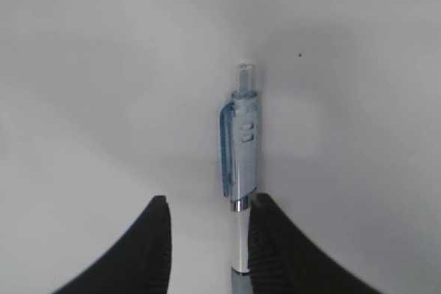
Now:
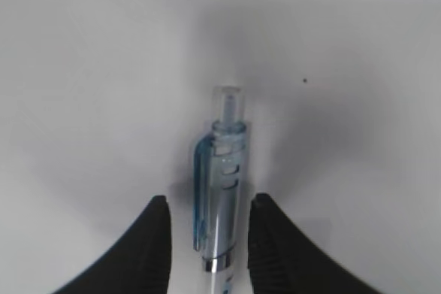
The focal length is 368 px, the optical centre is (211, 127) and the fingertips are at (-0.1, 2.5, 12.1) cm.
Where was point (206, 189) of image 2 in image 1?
[230, 145]
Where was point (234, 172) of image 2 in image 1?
[250, 128]
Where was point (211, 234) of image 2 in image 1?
[235, 181]
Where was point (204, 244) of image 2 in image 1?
[231, 190]
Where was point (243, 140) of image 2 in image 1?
[255, 103]
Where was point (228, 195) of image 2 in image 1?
[247, 147]
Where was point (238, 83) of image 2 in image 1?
[250, 60]
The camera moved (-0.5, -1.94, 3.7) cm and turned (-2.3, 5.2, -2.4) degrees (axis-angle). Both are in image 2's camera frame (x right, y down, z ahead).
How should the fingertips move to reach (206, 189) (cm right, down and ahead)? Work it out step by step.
Same point in image 1: (230, 145)
Lens distortion: small
Without the rotation = (230, 145) rotated by (2.3, -5.2, 2.4) degrees = (196, 130)
Parallax in y = 130 - 189 = -59 px
Pixels from centre = 130 - 127 = 3 px
Depth = (focal length * move down - pixels from centre * move ahead) / parallax = (368 * (-1.94) - 3 * 3.7) / (-59) = (-713.92 - 11.1) / (-59) = -725.02 / (-59) = 12.3 cm
Right of the camera = (x - centre x) * depth / focal length = (206 - 211) * 12.3 / 368 = -0.2 cm
Down from the camera = (y - centre y) * depth / focal length = (189 - 127) * 12.3 / 368 = 2.1 cm
Offset = (right, down, depth) - fingertips = (-0.2, 2.1, 12.3) - (-0.1, 2.5, 12.1) = (-0.1, -0.4, 0.2) cm
Is that point where the fingertips would close? yes
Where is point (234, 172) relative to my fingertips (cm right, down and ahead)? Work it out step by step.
Same point in image 1: (250, 128)
Lens distortion: small
Without the rotation = (250, 128) rotated by (2.3, -5.2, 2.4) degrees = (217, 114)
Parallax in y = 114 - 172 = -58 px
Pixels from centre = 114 - 127 = -13 px
Depth = (focal length * move down - pixels from centre * move ahead) / parallax = (368 * (-1.94) - (-13) * 3.7) / (-58) = (-713.92 - (-48.1)) / (-58) = -665.82 / (-58) = 11.5 cm
Right of the camera = (x - centre x) * depth / focal length = (234 - 211) * 11.5 / 368 = 0.7 cm
Down from the camera = (y - centre y) * depth / focal length = (172 - 127) * 11.5 / 368 = 1.4 cm
Offset = (right, down, depth) - fingertips = (0.7, 1.4, 11.5) - (-0.1, 2.5, 12.1) = (0.8, -1.1, -0.6) cm
Is that point where the fingertips would close? maybe
